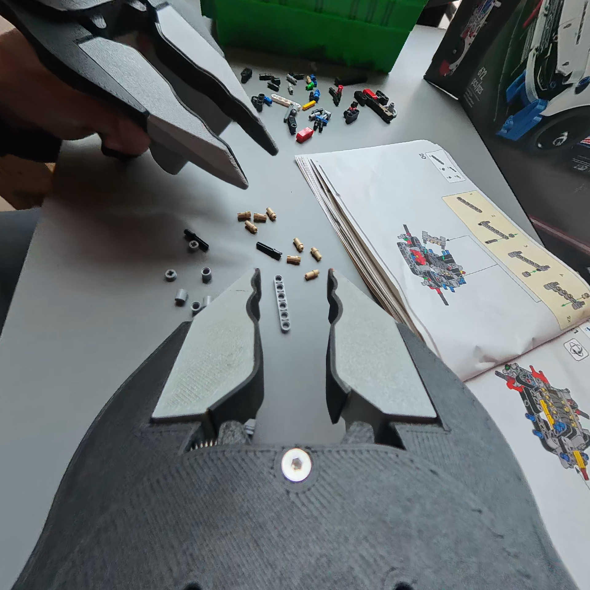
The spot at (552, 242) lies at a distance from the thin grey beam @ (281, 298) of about 30.5 centimetres.
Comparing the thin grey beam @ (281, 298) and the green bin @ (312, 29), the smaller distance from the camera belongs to the thin grey beam.
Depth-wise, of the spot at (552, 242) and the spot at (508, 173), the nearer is the spot at (552, 242).
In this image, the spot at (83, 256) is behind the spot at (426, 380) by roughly 11.6 centimetres.
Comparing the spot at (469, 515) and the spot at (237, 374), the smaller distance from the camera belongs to the spot at (469, 515).
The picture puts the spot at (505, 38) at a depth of 31.9 centimetres.
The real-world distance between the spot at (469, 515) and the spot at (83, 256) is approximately 25.0 centimetres.
